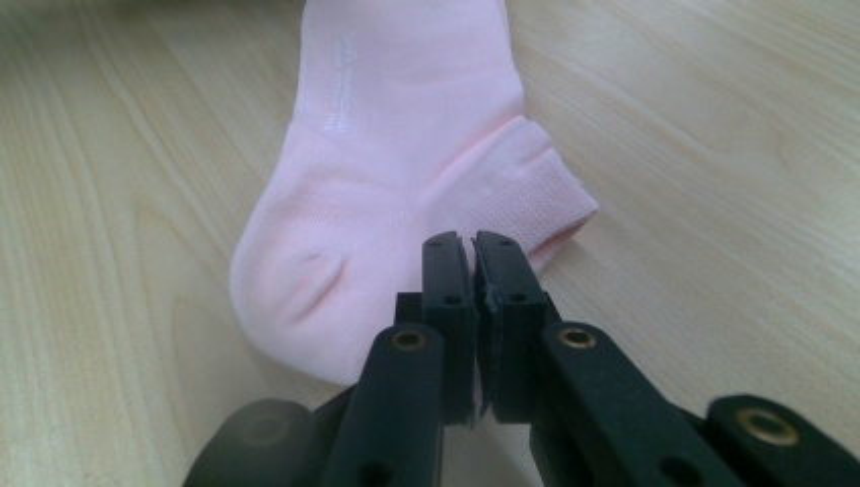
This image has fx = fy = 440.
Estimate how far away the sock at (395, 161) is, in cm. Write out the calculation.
Actual size ~ 9.8 cm
Opposite edges: (243, 232), (523, 102)
Size in pixels = sqrt((523 - 243)**2 + (232 - 102)**2) = 309 px
Distance from the camera = focal length * actual size / size in pixels = 440 * 9.8 / 309 = 14.0 cm
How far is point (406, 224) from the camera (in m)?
0.119
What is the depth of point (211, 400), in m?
0.111
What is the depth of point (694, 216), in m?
0.130
